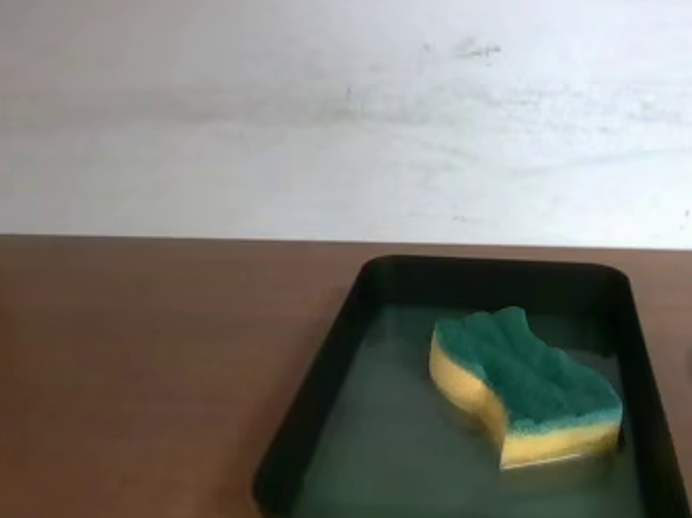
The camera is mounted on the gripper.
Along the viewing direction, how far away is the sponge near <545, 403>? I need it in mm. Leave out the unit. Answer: 351
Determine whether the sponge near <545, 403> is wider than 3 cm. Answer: Yep
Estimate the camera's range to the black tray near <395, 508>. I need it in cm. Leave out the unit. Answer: 33.0
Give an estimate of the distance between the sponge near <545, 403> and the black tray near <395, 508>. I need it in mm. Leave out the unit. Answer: 96
